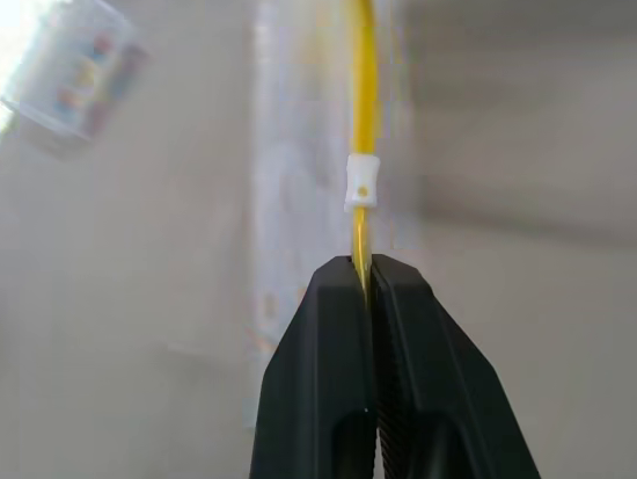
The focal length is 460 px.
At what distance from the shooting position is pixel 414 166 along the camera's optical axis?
187 millimetres

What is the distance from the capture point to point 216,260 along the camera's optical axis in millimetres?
228

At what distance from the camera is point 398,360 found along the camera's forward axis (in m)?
0.066

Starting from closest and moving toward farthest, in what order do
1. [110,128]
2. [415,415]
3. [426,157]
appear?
[415,415] → [426,157] → [110,128]

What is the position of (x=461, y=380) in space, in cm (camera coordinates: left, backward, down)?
(-2.0, -6.3, 2.0)

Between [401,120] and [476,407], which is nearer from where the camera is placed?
[476,407]

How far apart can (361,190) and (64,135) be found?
33.2 cm

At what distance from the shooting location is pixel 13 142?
391mm

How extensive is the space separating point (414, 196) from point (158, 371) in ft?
0.490

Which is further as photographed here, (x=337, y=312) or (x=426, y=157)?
(x=426, y=157)

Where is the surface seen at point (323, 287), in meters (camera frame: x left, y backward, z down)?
(-0.001, -0.078, 0.008)

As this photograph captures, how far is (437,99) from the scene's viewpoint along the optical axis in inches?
7.54

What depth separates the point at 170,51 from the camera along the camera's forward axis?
315 mm

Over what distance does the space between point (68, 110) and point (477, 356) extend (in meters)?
0.349

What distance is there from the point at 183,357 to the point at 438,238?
0.132 meters

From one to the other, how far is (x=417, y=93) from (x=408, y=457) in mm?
165

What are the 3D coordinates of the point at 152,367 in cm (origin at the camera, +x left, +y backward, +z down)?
(8.3, -22.8, 6.4)

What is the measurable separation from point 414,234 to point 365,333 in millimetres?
113

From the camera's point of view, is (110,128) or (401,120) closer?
(401,120)

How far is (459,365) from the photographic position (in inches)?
2.56

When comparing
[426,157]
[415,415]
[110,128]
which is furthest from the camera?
[110,128]

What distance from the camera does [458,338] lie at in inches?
2.74

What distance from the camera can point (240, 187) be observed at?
0.233m
